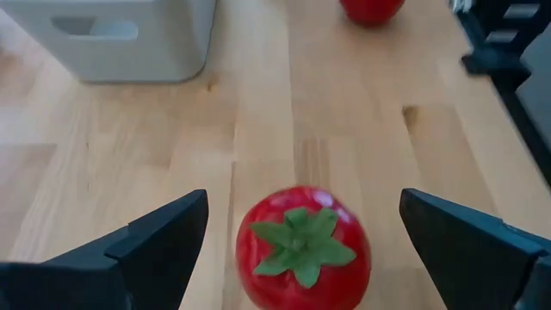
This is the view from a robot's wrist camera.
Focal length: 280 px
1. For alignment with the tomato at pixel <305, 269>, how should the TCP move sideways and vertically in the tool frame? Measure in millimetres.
right 1 mm, down 25 mm
